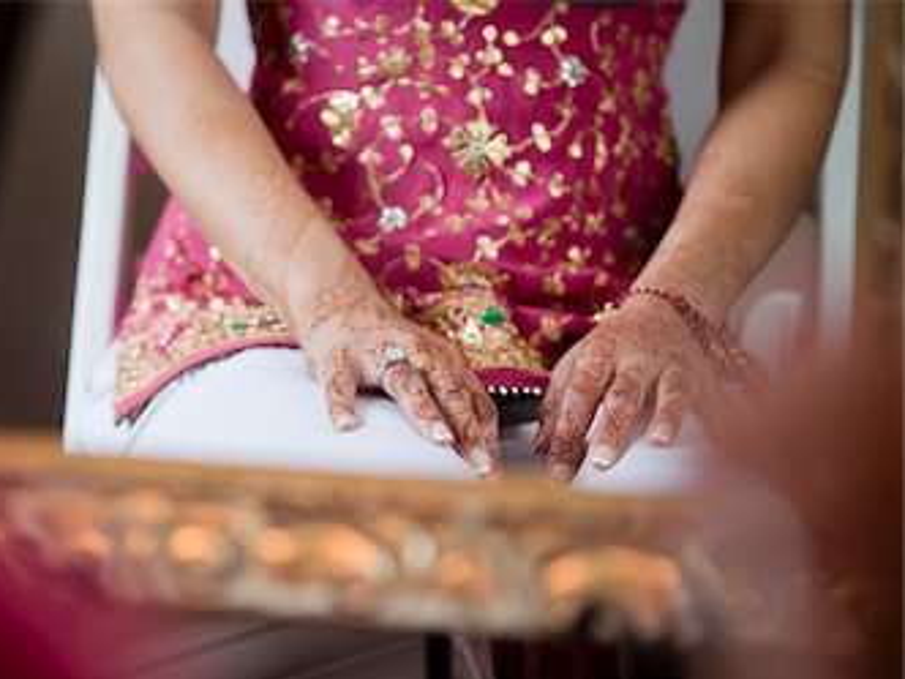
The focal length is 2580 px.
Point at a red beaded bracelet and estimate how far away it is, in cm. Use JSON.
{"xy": [710, 339], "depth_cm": 114.3}
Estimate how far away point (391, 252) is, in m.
1.172
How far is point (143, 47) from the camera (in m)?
1.193
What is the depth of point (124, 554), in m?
1.186
